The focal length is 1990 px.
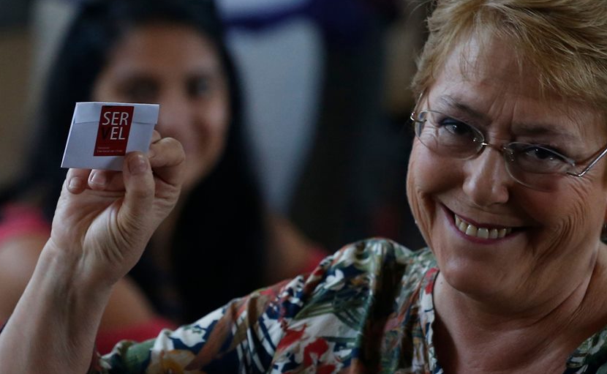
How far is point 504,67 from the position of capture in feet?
8.61

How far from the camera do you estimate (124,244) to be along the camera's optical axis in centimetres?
279

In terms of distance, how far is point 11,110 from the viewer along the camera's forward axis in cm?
833

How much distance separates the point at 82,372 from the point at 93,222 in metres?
0.24

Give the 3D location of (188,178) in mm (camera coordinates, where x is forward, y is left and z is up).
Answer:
(6356, 367, 26)

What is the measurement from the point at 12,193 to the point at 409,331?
347cm

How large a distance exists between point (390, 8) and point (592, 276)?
5261mm

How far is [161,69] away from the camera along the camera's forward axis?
622 cm

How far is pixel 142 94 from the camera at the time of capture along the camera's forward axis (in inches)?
243

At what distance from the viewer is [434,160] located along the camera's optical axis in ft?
9.05

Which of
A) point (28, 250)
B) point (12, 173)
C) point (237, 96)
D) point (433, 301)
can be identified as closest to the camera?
point (433, 301)

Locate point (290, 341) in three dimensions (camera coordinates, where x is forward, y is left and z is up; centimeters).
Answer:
(304, 2, -24)

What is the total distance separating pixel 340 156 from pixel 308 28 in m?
0.60

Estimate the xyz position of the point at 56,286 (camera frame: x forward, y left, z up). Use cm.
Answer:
(282, 35, -14)

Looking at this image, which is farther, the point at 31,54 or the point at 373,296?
the point at 31,54

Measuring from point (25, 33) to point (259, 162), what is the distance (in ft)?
5.39

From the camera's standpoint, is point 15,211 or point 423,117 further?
point 15,211

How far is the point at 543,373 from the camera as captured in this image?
2.77m

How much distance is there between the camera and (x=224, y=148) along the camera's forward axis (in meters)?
6.66

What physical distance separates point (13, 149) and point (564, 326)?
5684mm

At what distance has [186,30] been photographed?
6.35m

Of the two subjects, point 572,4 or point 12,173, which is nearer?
point 572,4

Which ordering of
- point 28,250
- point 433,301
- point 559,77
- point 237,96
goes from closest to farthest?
point 559,77, point 433,301, point 28,250, point 237,96
